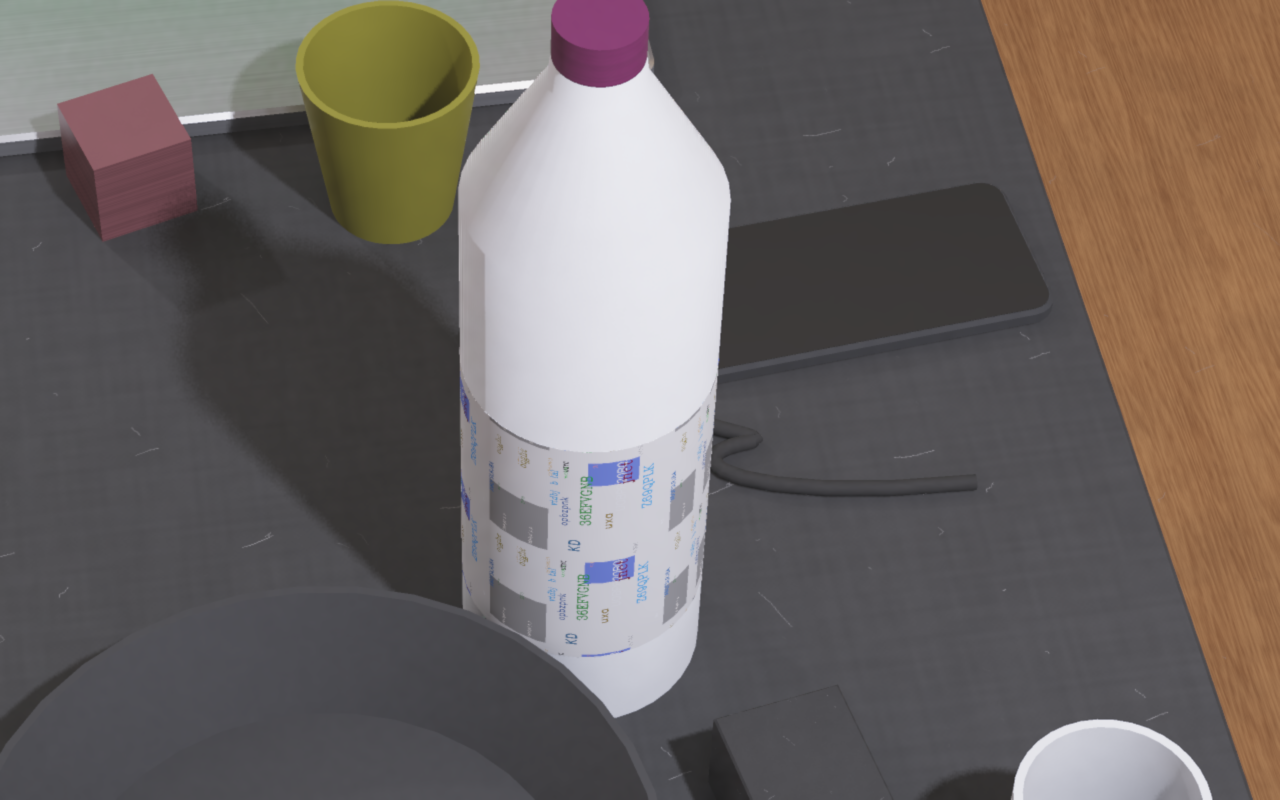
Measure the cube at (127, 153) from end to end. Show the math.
Real span ≈ 5.9 cm
Opposite edges: (106, 88), (151, 225)
Span in the image = √((151 - 106)² + (225 - 88)²) = 144 px
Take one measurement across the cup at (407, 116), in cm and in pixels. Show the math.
Real span ≈ 6.6 cm
Opposite edges: (314, 141), (473, 99)
Span in the image = √((473 - 314)² + (141 - 99)²) = 164 px
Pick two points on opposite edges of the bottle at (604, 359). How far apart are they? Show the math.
Real span ≈ 8.6 cm
Opposite edges: (460, 359), (718, 359)
Span in the image = 718 - 460 = 258 px
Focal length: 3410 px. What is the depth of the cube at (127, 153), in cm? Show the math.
Depth = focal length × real span / span in the image = 3410 × 5.9 / 144 = 139.7 cm
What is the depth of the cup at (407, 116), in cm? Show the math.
Depth = focal length × real span / span in the image = 3410 × 6.6 / 164 = 137.2 cm
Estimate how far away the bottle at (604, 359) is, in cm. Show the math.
Depth = focal length × real span / span in the image = 3410 × 8.6 / 258 = 113.7 cm
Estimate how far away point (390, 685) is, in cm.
123.9
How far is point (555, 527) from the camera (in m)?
1.165
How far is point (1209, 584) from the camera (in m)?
2.070
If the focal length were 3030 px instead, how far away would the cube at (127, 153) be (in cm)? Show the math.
Depth = focal length × real span / span in the image = 3030 × 5.9 / 144 = 124.1 cm
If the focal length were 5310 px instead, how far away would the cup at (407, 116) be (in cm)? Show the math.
Depth = focal length × real span / span in the image = 5310 × 6.6 / 164 = 213.7 cm
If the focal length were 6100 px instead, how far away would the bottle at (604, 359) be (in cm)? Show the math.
Depth = focal length × real span / span in the image = 6100 × 8.6 / 258 = 203.3 cm
